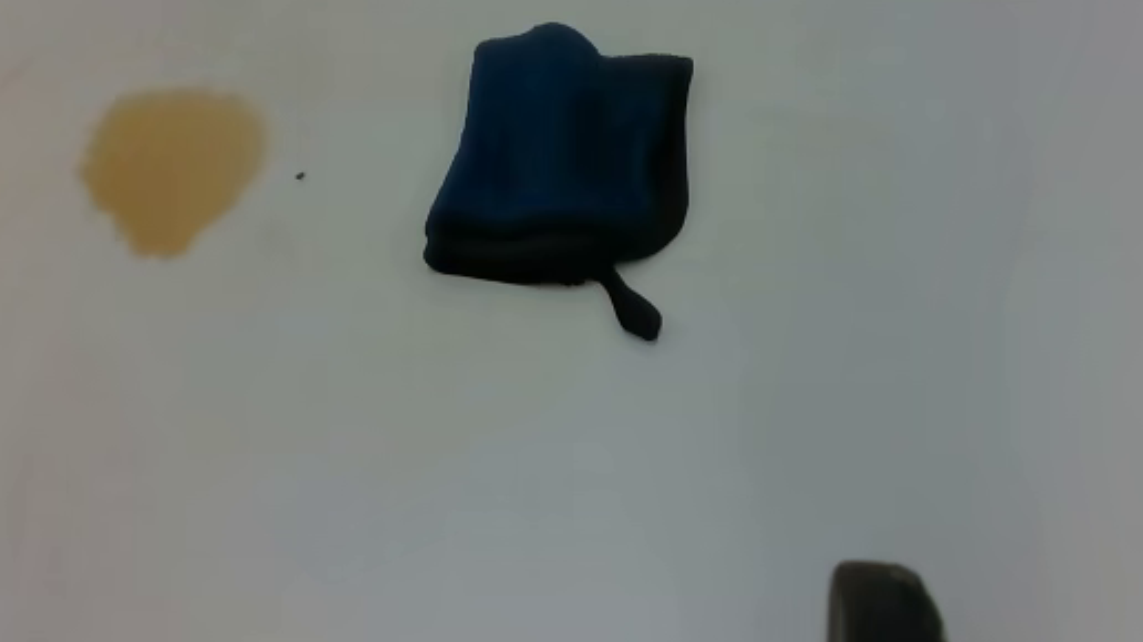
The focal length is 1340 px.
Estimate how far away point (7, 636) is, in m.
0.490
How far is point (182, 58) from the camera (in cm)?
63.9
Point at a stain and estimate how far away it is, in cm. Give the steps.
Location: (176, 153)
Endpoints: (110, 213), (234, 96)
Size in pixels = sqrt((234 - 110)^2 + (213 - 96)^2) = 170 px
Real size ≈ 7.8 cm
Depth = focal length * real size / size in pixels = 1340 * 7.8 / 170 = 61.5 cm
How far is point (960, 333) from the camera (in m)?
0.521
